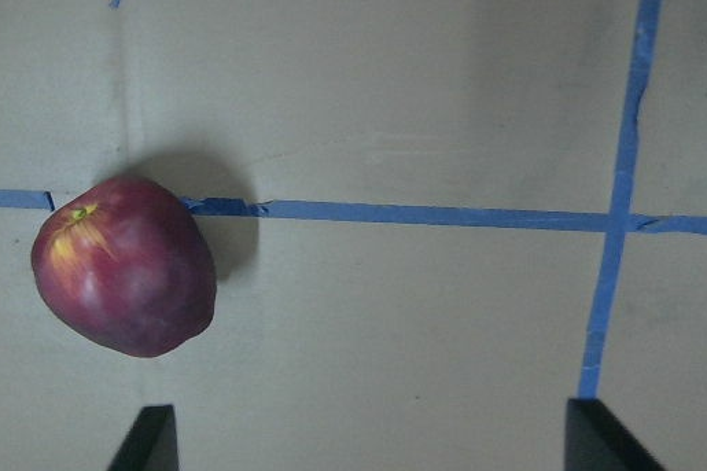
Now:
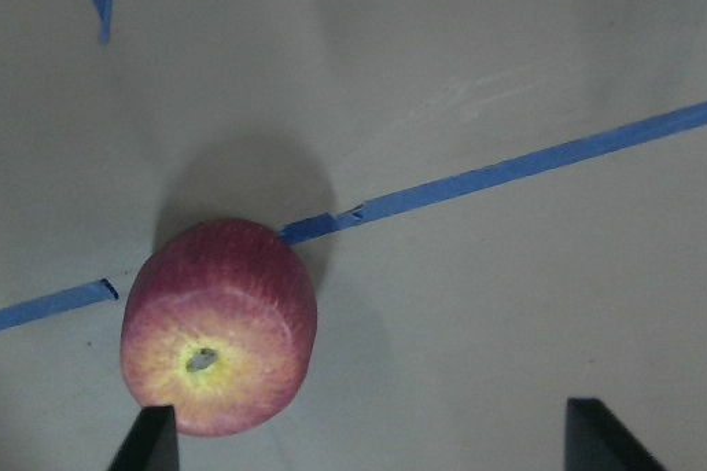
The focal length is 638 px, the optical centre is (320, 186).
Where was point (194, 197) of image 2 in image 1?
[141, 150]
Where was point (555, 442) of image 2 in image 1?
[369, 458]
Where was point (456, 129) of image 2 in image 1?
[361, 167]
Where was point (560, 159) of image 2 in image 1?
[435, 219]
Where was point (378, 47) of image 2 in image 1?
[319, 83]
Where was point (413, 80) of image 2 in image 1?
[339, 117]
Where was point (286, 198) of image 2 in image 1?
[213, 176]
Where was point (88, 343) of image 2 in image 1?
[16, 241]
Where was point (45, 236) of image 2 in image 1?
[14, 141]
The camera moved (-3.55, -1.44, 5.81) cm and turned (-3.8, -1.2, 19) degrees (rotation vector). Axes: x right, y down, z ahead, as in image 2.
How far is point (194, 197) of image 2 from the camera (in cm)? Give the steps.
In image 1: (141, 150)
Lens distortion: small
With the camera's turn undone = (141, 150) rotated by (3.8, 1.2, -19) degrees = (146, 166)
Parallax in x = 146 - 194 = -48 px
Pixels from centre = 146 - 320 = -174 px
Depth = (focal length · move right - pixels from centre · move ahead) / parallax = (638 · (-3.55) - (-174) · 5.81) / (-48) = (-2264.9 - (-1010.94)) / (-48) = -1253.96 / (-48) = 26.1 cm
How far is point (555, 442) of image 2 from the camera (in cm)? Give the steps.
In image 1: (369, 458)
Lens distortion: small
With the camera's turn undone = (369, 458) rotated by (3.8, 1.2, -19) degrees = (458, 379)
Parallax in x = 458 - 555 = -97 px
Pixels from centre = 458 - 320 = 138 px
Depth = (focal length · move right - pixels from centre · move ahead) / parallax = (638 · (-3.55) - 138 · 5.81) / (-97) = (-2264.9 - 801.78) / (-97) = -3066.68 / (-97) = 31.6 cm
